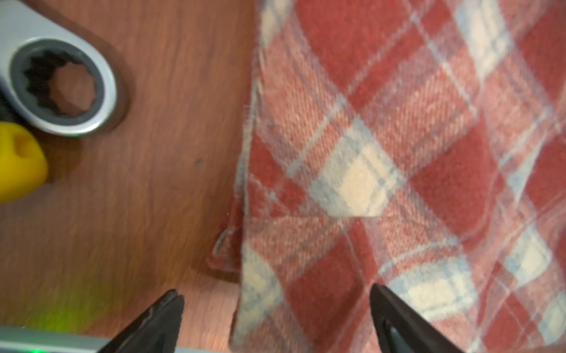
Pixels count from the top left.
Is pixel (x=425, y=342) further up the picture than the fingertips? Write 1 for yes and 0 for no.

0.

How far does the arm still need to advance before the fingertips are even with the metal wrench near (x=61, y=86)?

Roughly 2.7cm.

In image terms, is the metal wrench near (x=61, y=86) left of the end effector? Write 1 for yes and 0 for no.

1

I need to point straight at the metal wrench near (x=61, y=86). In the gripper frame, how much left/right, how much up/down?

Left: 9.0cm, then up: 8.4cm.

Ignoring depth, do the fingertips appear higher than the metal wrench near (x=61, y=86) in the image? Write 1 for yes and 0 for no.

0.

